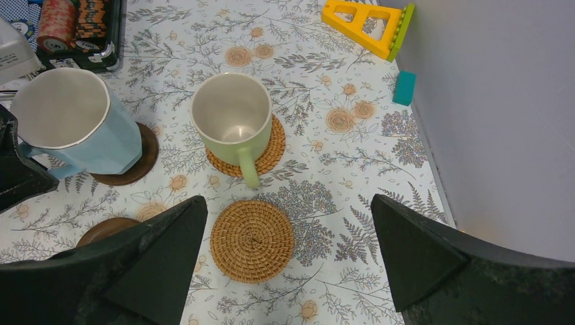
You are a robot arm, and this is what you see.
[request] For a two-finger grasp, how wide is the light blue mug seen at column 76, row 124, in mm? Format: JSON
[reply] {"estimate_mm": 78}
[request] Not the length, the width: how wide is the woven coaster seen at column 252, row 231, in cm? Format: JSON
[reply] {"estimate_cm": 9.9}
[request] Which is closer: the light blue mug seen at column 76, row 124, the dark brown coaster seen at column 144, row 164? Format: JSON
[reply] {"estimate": "light blue mug"}
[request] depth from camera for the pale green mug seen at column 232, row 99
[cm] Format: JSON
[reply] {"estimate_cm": 33.1}
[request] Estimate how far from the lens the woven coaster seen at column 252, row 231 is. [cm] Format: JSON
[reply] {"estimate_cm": 35.2}
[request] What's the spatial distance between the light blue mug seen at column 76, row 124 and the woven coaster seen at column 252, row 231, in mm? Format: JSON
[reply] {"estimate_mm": 219}
